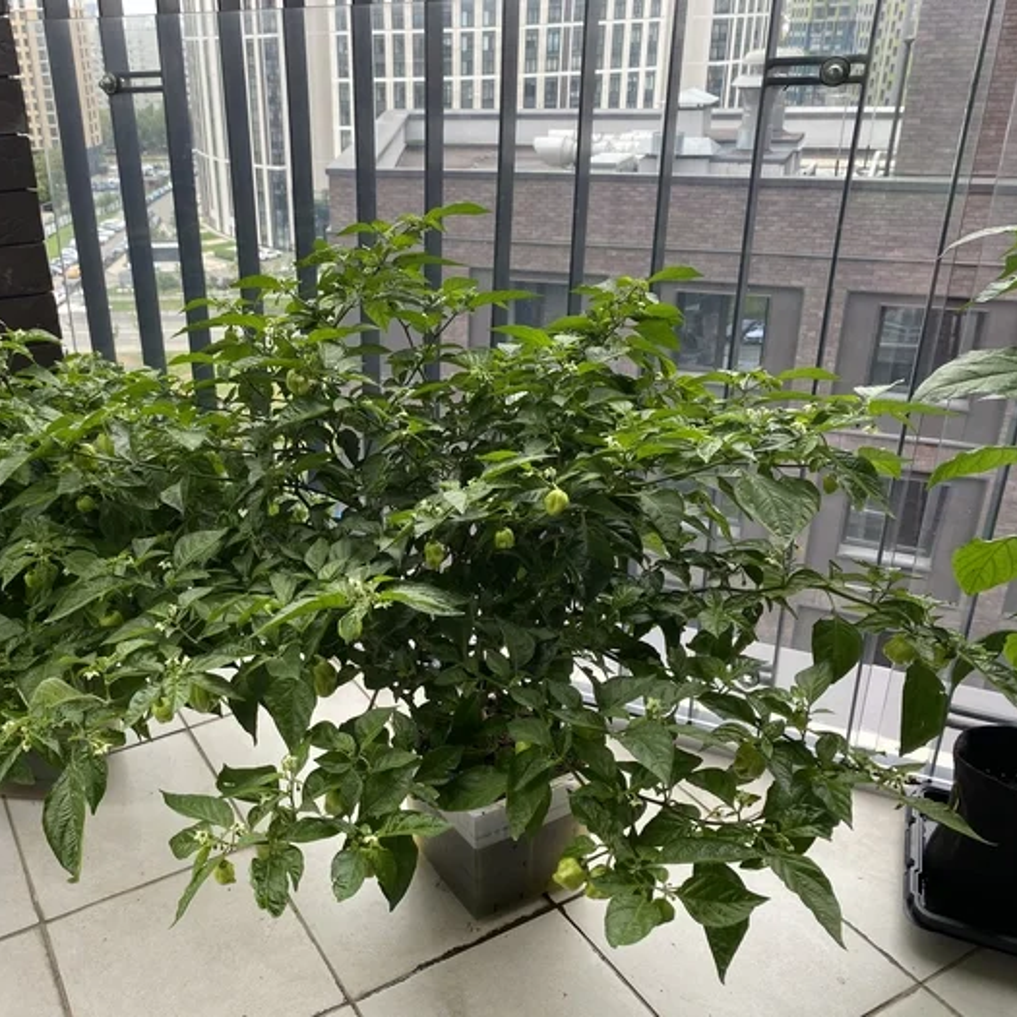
The distance separating the gray square planter pot at (500, 855) and the metal bracket at (816, 70) is roughly 0.97m.
Comparing how far the spot at pixel (246, 22) and the gray square planter pot at (500, 855) are from the camera, the farther is the spot at pixel (246, 22).
The metal bracket at (816, 70) is at a depth of 1.45m.
From where the picture was taken, the spot at pixel (673, 196) is about 1.62m away.
The depth of the spot at pixel (438, 97) is 1.74m.
The estimated depth of the spot at pixel (78, 76) from the camera is 1.85m.
